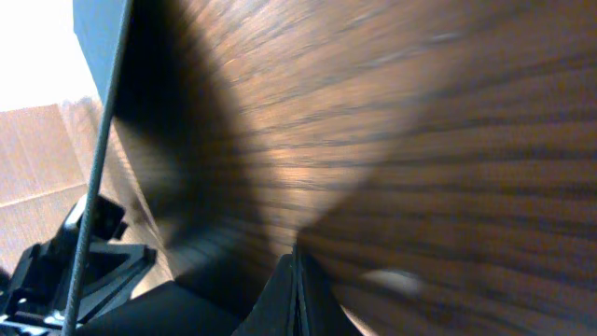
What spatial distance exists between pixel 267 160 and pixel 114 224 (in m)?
0.312

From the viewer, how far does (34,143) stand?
67.3 cm

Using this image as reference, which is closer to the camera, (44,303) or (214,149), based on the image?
(214,149)

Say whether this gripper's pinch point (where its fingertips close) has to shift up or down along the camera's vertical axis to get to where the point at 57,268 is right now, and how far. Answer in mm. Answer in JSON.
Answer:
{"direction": "down", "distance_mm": 55}

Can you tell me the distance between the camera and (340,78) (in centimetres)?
6.6

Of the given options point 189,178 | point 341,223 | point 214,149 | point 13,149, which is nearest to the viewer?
point 341,223

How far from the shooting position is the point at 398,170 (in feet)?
0.203

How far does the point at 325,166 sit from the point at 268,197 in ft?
0.109

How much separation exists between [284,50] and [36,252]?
0.312 meters

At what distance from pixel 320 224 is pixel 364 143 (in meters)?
0.031

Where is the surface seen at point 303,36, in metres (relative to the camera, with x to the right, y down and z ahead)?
(0.002, -0.030, 0.071)

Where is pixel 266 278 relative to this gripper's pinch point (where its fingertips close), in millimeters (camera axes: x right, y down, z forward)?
(-12, 12, 32)

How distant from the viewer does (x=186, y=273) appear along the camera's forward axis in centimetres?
23.3

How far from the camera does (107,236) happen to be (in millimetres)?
326

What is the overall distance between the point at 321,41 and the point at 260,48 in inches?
0.89

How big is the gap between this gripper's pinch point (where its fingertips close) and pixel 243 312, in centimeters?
8.2

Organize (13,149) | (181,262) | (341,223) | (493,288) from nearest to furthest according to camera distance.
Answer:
(493,288), (341,223), (181,262), (13,149)

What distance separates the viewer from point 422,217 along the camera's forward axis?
2.41 inches

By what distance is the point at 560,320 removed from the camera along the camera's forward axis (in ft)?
0.157

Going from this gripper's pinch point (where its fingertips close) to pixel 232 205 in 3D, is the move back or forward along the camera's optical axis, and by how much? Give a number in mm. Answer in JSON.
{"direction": "forward", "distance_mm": 34}

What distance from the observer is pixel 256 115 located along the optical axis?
95 millimetres

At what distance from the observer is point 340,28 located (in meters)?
0.062

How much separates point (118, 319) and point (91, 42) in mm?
205

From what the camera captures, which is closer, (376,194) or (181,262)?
(376,194)

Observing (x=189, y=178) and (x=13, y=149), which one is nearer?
(x=189, y=178)

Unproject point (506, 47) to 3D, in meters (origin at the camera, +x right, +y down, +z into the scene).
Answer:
(0.030, -0.017, 0.042)

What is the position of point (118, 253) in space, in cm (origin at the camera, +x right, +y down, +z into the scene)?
(-16.0, 7.8, 27.1)
